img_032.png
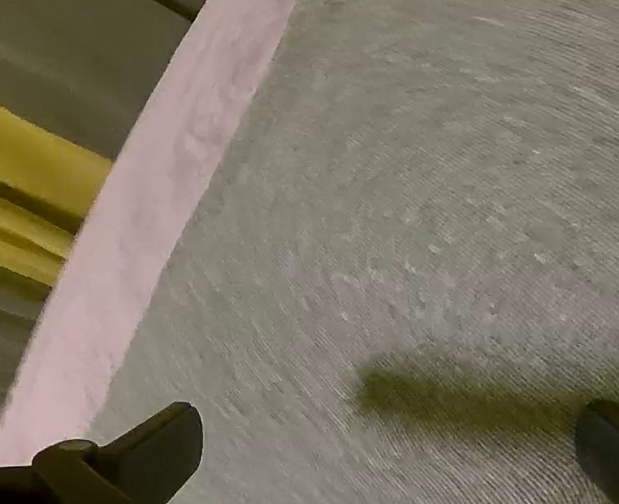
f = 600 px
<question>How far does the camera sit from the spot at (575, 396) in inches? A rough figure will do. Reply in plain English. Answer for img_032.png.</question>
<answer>The distance from the camera to the spot at (575, 396) is 5 inches.</answer>
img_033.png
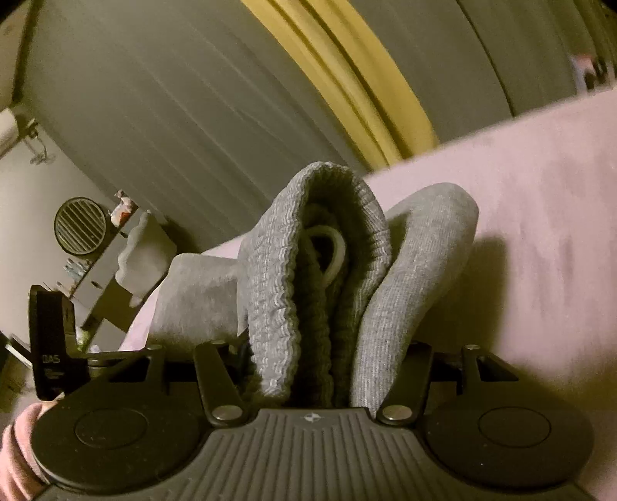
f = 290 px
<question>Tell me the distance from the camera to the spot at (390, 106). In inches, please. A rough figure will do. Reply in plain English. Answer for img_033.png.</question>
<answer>Looking through the camera, the spot at (390, 106) is about 37 inches away.</answer>
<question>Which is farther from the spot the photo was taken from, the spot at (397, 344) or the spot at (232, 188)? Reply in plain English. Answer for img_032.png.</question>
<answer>Of the pair the spot at (397, 344) and the spot at (232, 188), the one farther out is the spot at (232, 188).</answer>
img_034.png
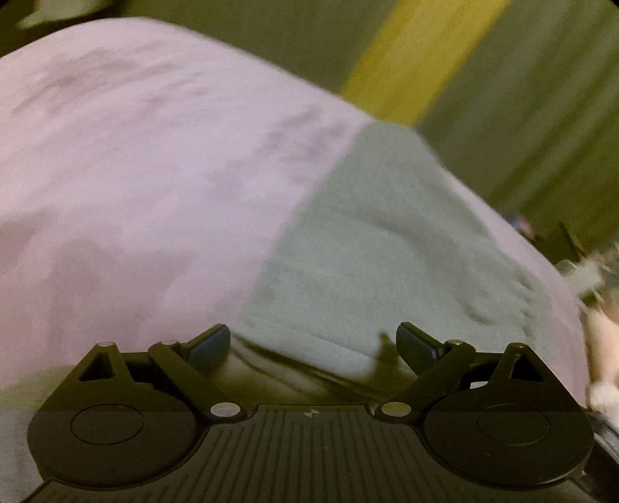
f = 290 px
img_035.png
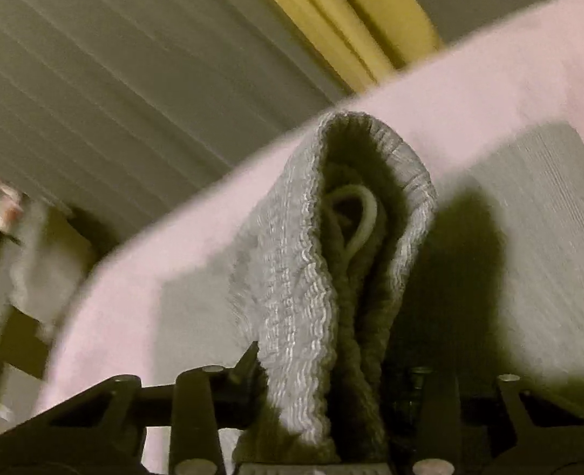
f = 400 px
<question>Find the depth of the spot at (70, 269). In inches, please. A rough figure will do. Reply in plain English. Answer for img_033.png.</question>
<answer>The depth of the spot at (70, 269) is 63 inches.</answer>
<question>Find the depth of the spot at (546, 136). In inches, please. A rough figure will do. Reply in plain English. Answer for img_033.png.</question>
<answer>The depth of the spot at (546, 136) is 9 inches.</answer>
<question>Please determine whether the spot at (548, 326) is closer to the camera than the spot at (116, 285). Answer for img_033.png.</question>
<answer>yes</answer>
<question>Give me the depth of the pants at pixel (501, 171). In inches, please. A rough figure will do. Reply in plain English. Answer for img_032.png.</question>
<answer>The distance between the lens and the pants at pixel (501, 171) is 7 inches.</answer>
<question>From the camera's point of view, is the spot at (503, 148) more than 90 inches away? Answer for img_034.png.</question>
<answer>no</answer>
